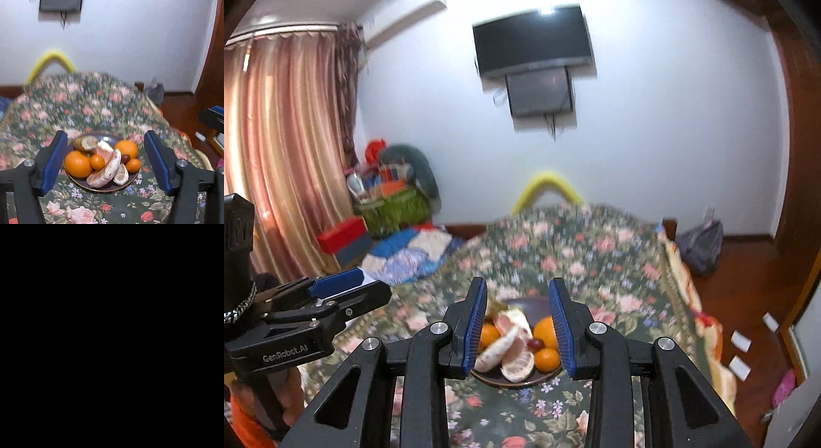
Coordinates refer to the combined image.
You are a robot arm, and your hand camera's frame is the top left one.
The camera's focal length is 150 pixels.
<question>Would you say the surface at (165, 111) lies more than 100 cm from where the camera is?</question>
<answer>yes</answer>
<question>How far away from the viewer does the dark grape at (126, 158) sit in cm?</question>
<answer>about 34.5 cm</answer>
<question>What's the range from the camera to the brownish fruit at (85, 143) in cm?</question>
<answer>about 31.0 cm</answer>
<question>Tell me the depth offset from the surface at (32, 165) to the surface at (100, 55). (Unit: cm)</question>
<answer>about 144.6 cm</answer>
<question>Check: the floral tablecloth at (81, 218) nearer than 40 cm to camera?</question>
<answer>yes</answer>
